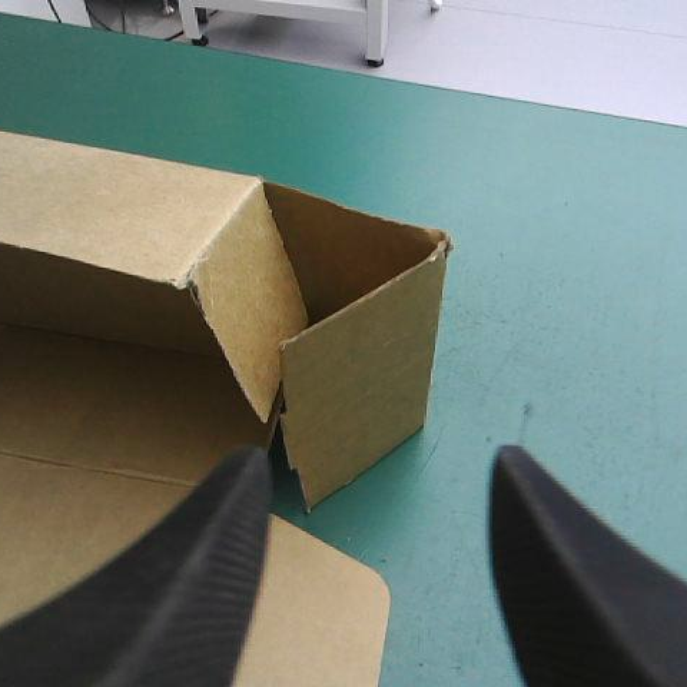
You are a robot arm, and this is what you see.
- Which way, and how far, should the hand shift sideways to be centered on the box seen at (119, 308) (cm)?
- 16.4 centimeters to the left
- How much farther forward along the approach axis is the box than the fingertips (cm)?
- 32.8 centimeters
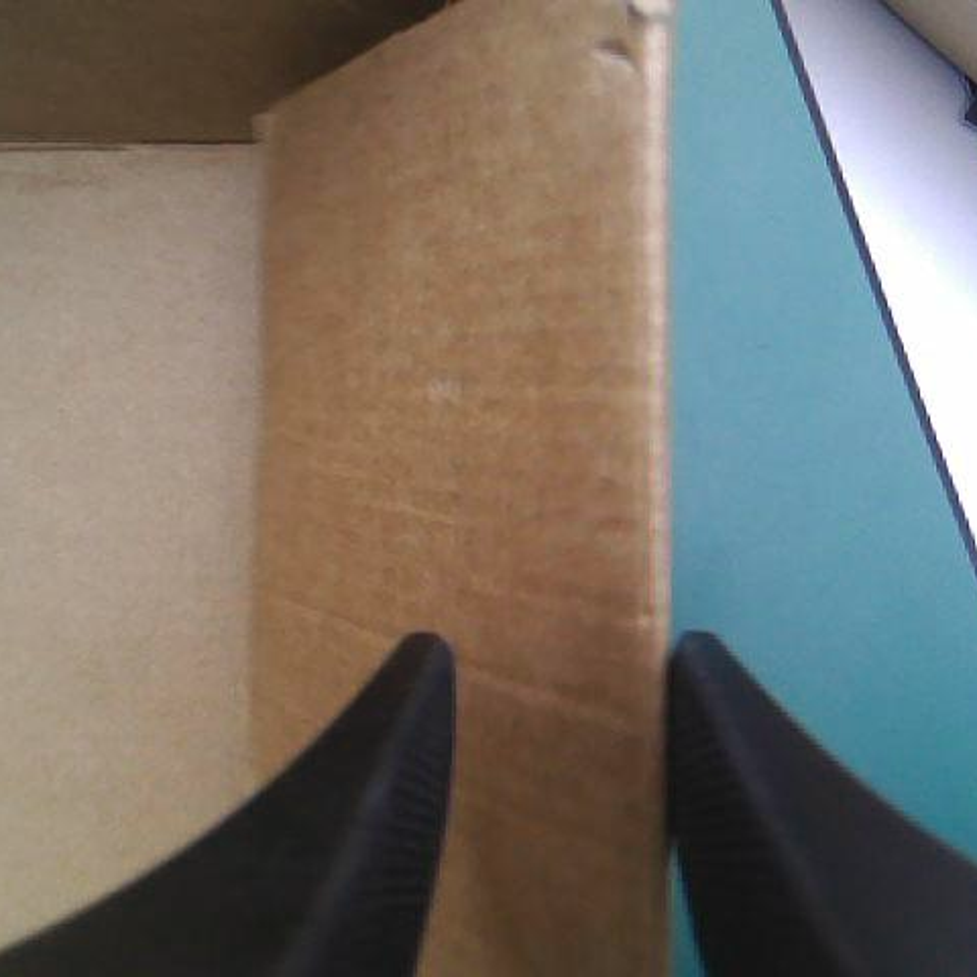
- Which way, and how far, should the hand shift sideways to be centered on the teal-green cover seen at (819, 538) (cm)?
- 6.0 centimeters to the right
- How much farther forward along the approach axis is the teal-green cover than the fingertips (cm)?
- 10.2 centimeters
